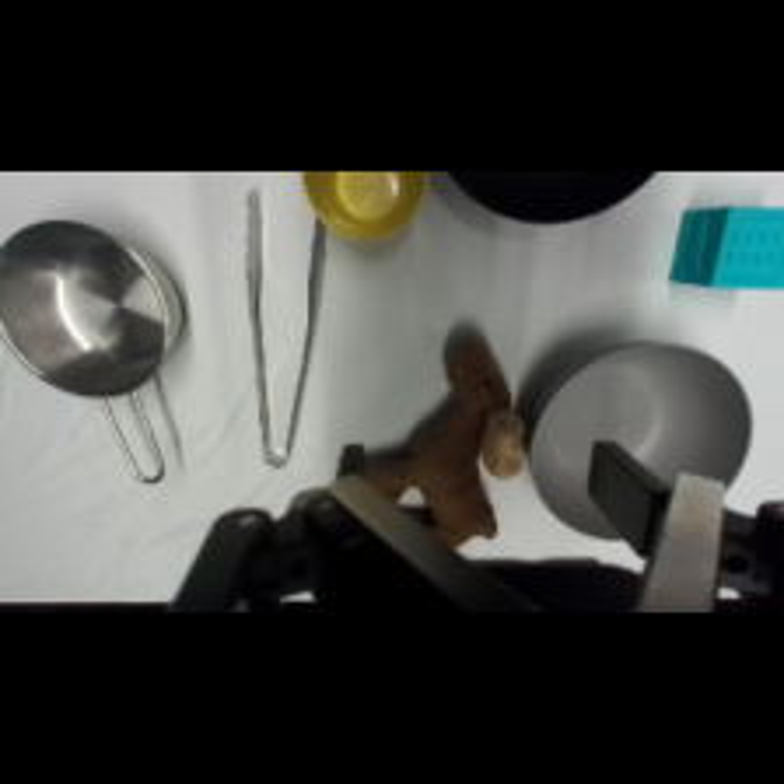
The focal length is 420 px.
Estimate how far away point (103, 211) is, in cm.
34.2
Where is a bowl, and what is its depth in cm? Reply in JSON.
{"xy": [358, 204], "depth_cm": 33.5}
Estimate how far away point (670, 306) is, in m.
0.36
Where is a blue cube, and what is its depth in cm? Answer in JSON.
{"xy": [715, 250], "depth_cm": 30.3}
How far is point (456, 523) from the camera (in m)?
0.38
